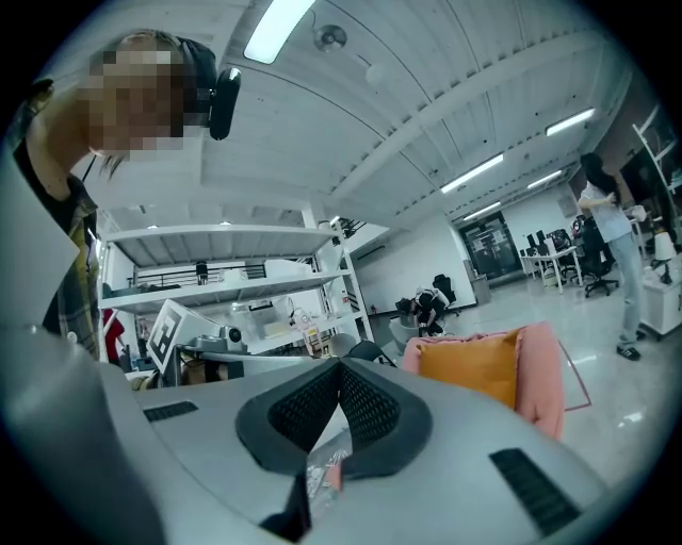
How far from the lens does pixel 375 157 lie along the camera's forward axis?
178.5cm

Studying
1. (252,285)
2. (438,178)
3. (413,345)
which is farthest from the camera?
(438,178)

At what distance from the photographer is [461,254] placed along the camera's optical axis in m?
3.872

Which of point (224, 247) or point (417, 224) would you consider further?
point (417, 224)

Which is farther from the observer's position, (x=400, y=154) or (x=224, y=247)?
(x=400, y=154)

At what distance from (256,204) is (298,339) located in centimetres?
178.3

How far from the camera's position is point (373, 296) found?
5481 millimetres

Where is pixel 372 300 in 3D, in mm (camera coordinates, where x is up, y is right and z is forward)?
(-825, 1078, 5525)

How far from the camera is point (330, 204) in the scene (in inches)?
101.33

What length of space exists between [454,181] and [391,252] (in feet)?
9.803

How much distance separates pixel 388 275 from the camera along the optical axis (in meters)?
5.084

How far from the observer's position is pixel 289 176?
6.192 feet

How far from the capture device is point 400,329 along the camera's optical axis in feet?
5.408

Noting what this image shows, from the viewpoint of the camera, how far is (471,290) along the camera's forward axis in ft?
11.937

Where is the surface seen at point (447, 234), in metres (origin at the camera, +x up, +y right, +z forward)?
(1.181, 2.924, 3.924)

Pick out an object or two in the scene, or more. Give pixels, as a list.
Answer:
- cushion [471, 368]

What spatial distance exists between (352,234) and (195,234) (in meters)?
4.603

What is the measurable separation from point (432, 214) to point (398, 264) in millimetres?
1809
